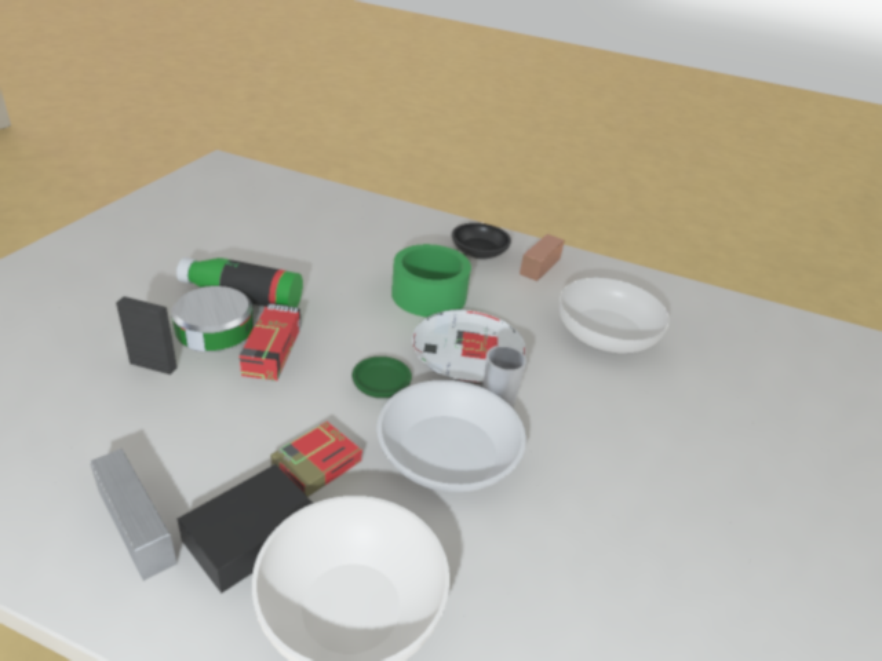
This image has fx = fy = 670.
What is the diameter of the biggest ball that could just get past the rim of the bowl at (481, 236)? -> 8 cm
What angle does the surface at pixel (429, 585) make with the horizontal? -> 52°
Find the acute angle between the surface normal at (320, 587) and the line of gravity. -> 1°
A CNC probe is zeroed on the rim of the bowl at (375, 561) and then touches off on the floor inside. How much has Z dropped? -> 4 cm
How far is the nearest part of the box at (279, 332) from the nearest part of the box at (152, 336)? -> 7 cm
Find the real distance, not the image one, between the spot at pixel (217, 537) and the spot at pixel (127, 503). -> 8 cm
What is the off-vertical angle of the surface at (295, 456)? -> 90°
